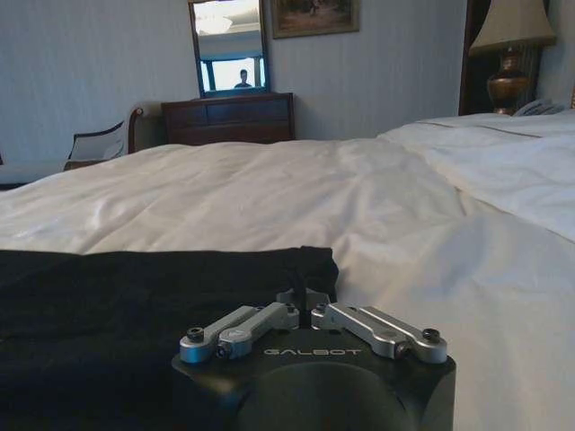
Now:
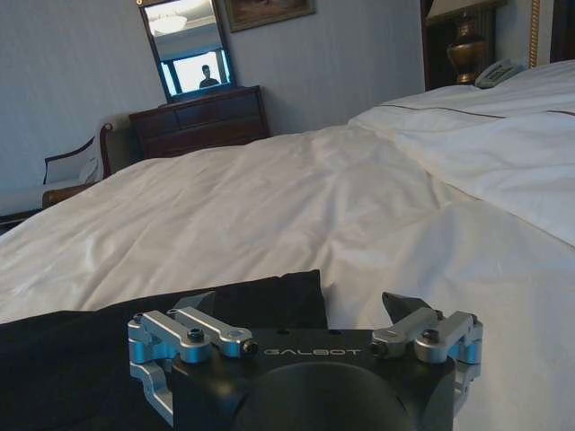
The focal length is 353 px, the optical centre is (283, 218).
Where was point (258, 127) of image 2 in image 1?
[285, 132]
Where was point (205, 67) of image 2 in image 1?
[243, 72]
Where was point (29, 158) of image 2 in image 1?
[59, 132]
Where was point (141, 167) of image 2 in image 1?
[164, 150]
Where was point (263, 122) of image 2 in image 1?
[291, 127]
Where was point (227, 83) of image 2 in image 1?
[261, 87]
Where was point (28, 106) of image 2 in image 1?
[67, 82]
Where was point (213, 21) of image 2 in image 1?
[257, 28]
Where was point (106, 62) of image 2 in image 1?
[148, 50]
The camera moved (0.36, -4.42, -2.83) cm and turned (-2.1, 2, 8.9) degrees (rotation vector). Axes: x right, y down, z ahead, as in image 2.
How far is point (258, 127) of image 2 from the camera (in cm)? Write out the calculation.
In image 1: (285, 132)
Lens distortion: small
With the camera's turn undone = (285, 132) rotated by (2.1, -2, -8.9) degrees = (258, 120)
Parallax in y = 120 - 127 = -7 px, too small to triangulate
Depth ≈ 309.4 cm
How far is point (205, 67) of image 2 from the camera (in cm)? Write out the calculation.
In image 1: (243, 72)
Lens distortion: small
With the camera's turn undone = (243, 72) rotated by (2.1, -2, -8.9) degrees = (206, 65)
Parallax in y = 65 - 67 = -2 px, too small to triangulate
Depth ≈ 335.1 cm
